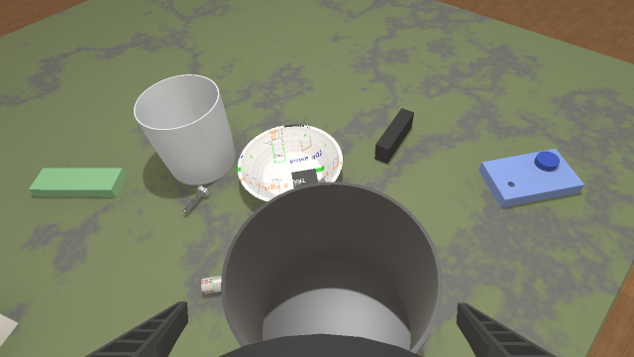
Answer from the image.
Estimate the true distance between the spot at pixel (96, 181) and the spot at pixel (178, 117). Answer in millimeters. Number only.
119
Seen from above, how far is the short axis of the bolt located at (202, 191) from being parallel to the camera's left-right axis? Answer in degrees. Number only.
34
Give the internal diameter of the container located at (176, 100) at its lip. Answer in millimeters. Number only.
86
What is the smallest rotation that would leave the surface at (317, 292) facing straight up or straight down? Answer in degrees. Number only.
0
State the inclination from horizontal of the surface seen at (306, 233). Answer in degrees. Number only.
89
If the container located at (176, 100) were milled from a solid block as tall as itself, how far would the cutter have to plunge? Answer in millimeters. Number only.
90
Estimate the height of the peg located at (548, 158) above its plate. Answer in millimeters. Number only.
8
